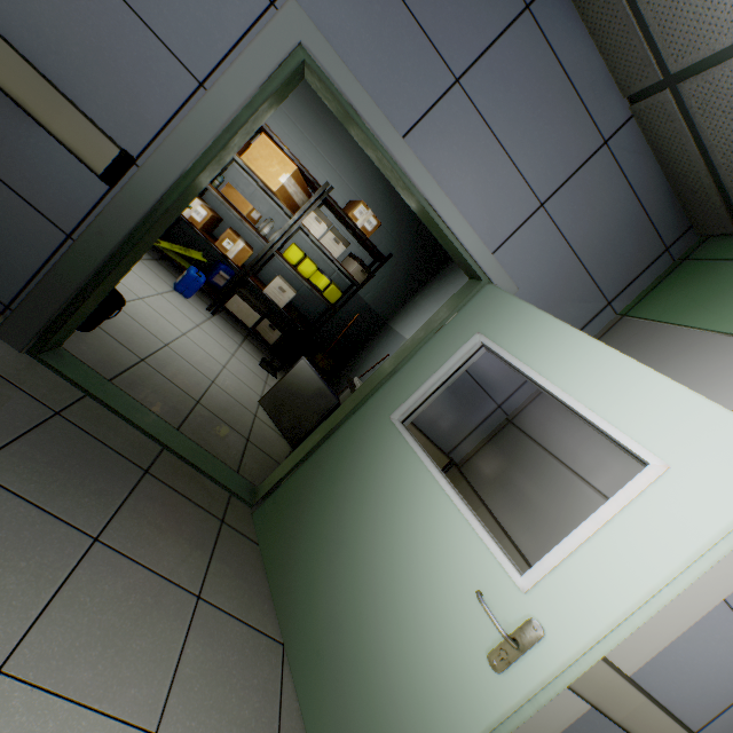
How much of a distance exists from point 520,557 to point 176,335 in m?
3.36

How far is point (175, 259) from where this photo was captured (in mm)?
4613

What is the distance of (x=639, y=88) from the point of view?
1954 millimetres

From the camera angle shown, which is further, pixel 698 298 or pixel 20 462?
pixel 698 298

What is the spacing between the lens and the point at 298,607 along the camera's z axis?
1.80 metres

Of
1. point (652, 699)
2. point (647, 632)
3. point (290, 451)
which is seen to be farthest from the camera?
point (290, 451)

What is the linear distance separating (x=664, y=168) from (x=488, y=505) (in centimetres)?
226

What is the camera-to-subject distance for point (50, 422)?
5.68 ft

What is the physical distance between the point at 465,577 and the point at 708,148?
2466 mm

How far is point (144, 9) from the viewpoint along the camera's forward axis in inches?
64.1

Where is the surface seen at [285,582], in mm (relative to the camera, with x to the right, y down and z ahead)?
(-421, 1126, 1912)

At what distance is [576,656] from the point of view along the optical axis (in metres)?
1.17

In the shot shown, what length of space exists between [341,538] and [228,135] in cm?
208

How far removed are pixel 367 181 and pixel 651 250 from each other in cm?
408

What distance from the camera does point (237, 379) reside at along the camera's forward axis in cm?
386

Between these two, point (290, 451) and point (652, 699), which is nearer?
point (652, 699)

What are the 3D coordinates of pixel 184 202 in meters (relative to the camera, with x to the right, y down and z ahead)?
(-0.96, -0.87, 1.95)

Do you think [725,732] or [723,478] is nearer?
[723,478]

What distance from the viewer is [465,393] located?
2418 millimetres

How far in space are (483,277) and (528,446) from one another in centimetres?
105

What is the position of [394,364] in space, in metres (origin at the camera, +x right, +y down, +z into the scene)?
(0.18, -0.01, 2.31)

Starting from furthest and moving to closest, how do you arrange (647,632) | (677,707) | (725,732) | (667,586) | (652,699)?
(725,732), (677,707), (652,699), (647,632), (667,586)

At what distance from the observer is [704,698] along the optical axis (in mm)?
1616
